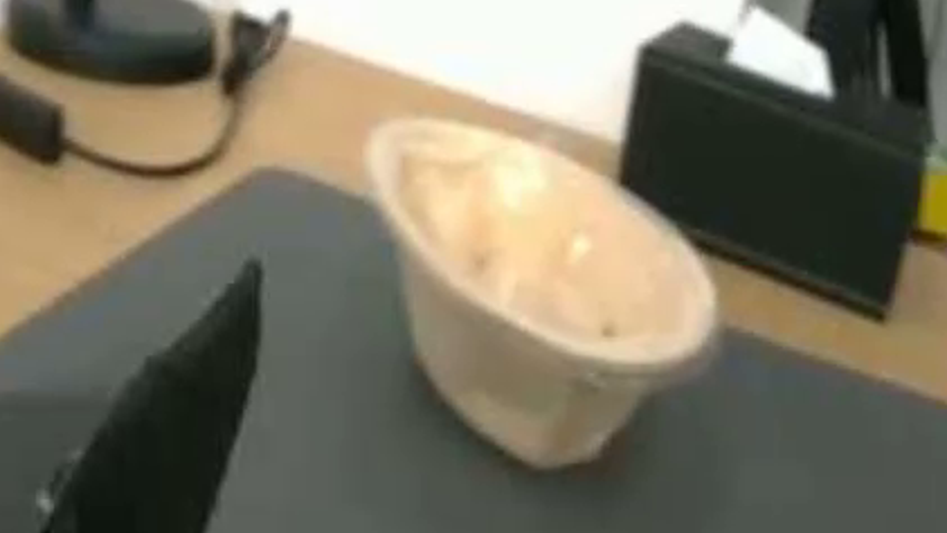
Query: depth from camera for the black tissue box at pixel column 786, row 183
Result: 72.6 centimetres
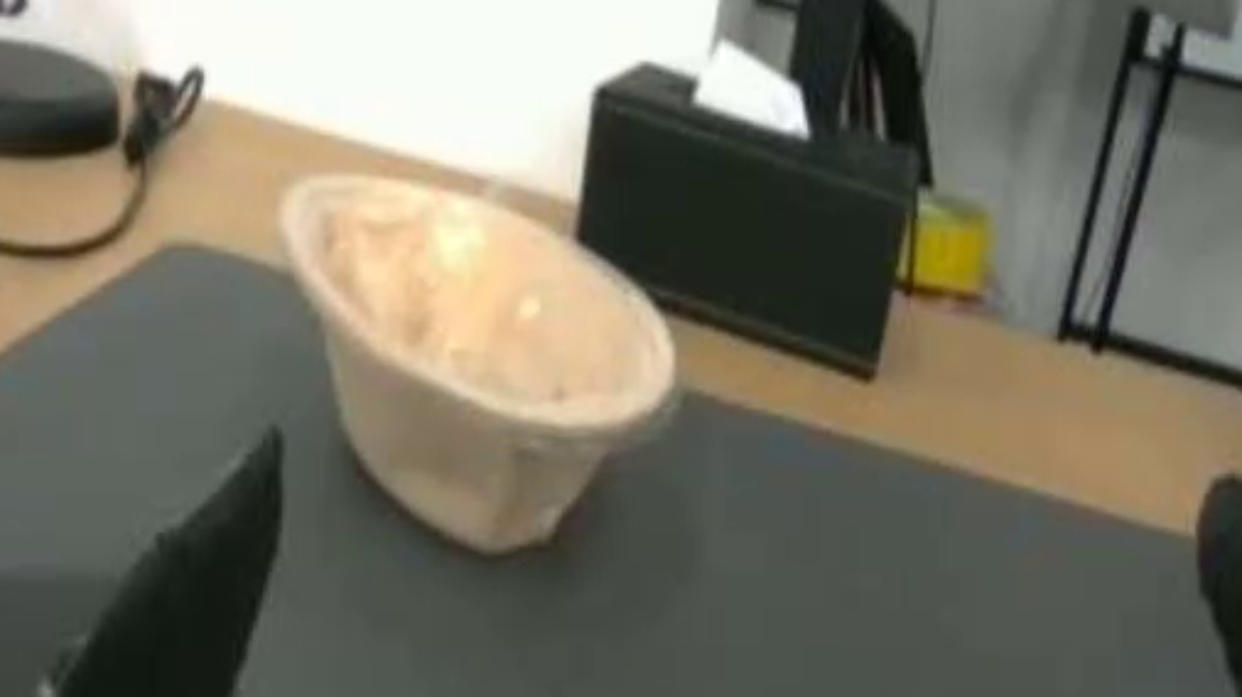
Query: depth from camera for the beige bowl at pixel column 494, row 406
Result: 41.0 centimetres
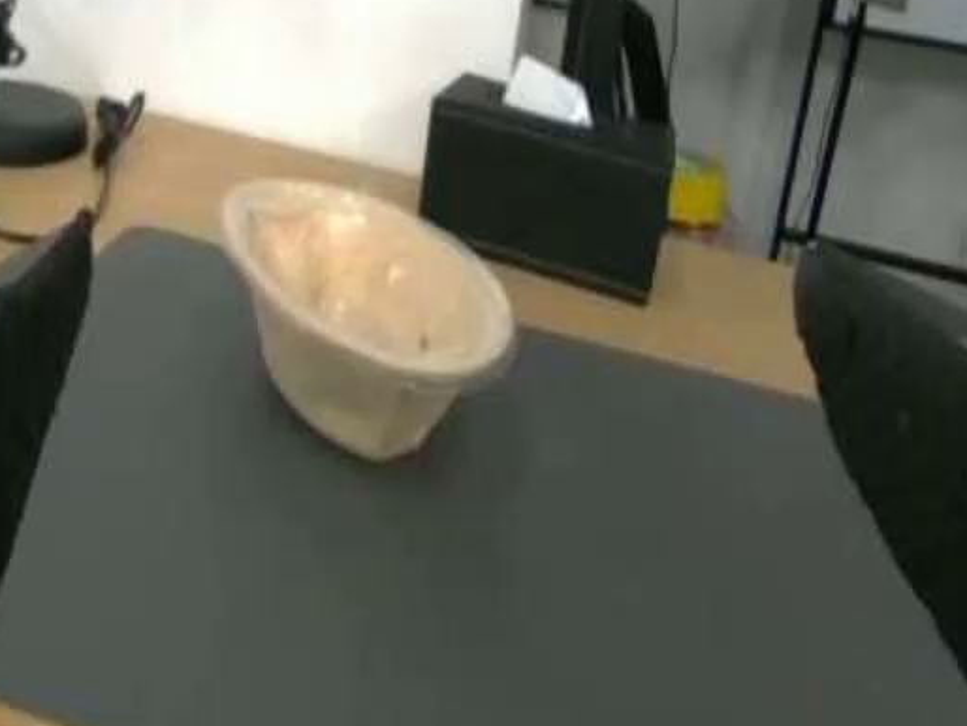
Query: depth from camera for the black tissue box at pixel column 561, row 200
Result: 73.9 centimetres
